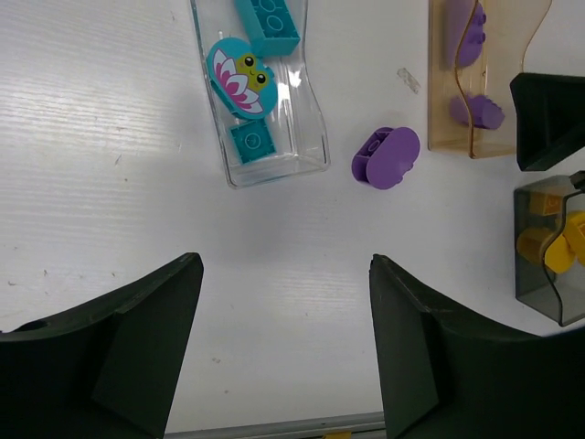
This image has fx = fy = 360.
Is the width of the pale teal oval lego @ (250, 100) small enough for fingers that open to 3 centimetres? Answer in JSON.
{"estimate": false}
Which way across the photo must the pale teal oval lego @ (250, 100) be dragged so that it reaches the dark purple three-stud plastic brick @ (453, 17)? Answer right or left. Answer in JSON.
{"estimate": "right"}
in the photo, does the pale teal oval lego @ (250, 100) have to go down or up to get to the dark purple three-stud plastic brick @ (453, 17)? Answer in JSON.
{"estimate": "up"}
